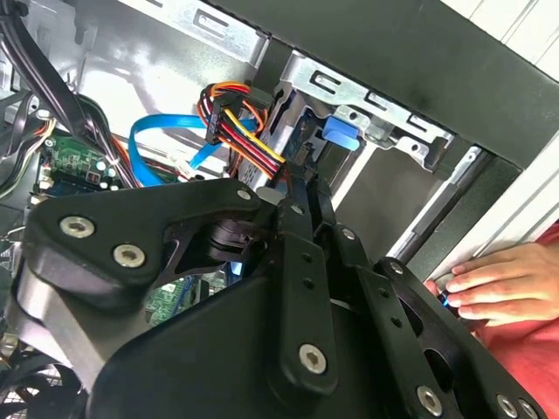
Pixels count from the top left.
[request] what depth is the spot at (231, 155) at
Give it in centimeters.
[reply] About 26.5 cm from the camera.
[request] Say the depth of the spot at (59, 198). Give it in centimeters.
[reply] That's 7.3 cm.
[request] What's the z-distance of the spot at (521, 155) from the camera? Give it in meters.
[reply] About 0.157 m from the camera.
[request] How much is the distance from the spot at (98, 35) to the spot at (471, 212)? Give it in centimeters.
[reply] ~28.7 cm
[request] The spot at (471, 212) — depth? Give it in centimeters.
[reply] Approximately 17.1 cm.
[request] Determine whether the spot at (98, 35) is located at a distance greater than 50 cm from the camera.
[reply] nope
